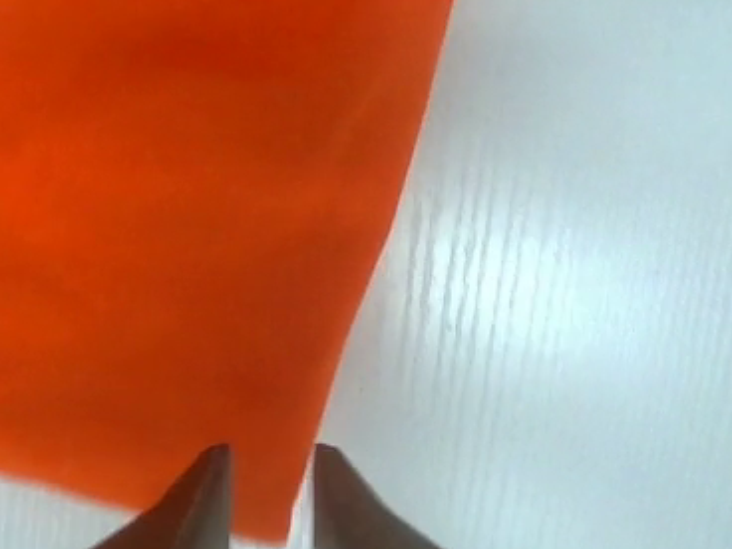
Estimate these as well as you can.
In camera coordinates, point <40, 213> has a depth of 212 mm.
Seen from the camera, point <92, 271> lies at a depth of 214 mm.
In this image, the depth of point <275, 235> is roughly 217 mm.
